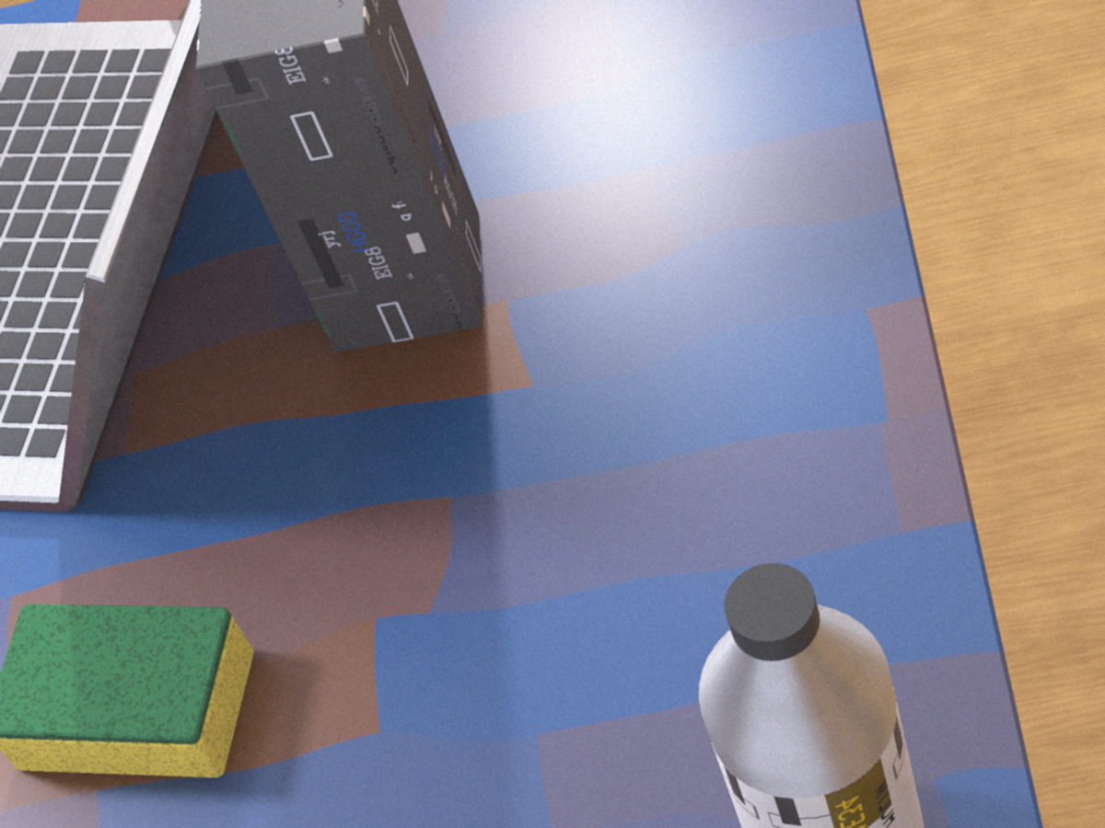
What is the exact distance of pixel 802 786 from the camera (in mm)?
816

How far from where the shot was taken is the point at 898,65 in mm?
2327

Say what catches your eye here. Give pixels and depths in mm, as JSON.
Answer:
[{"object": "box", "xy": [348, 162], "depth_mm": 1031}, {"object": "bottle", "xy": [804, 712], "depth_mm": 798}]

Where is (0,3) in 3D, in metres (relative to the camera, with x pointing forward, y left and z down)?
(2.686, 0.622, -0.463)

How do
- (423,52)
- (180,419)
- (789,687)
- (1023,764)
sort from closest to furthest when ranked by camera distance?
(789,687), (1023,764), (180,419), (423,52)

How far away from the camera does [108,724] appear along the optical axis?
99.7 cm

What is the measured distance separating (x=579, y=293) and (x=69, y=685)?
300mm

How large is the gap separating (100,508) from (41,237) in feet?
0.562

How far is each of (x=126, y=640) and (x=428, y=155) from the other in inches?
9.91

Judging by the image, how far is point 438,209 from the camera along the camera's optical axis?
106.6 centimetres

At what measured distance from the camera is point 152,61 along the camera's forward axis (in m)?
1.268

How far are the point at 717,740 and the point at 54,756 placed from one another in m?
0.336

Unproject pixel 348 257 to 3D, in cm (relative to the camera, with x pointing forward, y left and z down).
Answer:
(108.2, 9.3, -7.1)

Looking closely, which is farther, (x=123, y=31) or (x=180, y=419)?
(x=123, y=31)

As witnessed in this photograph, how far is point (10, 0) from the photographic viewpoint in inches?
105.72

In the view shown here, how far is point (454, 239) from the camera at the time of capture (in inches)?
42.96

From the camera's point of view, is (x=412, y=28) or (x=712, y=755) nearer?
(x=712, y=755)

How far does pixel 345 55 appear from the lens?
98.0cm
